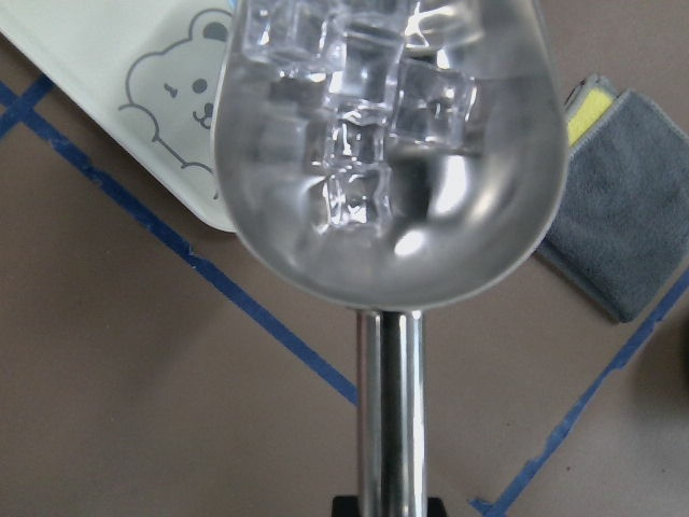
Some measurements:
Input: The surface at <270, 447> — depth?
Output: Roughly 31.5 centimeters.
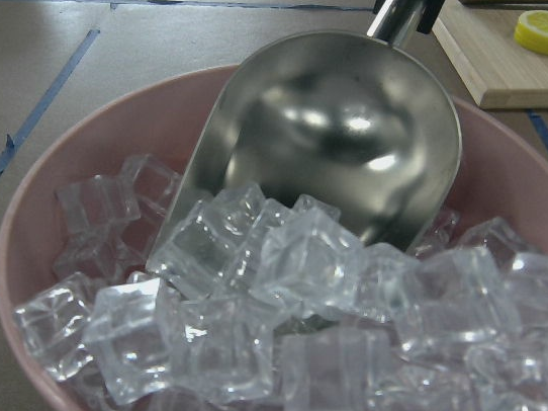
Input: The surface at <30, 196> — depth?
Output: Roughly 17.7 centimeters.
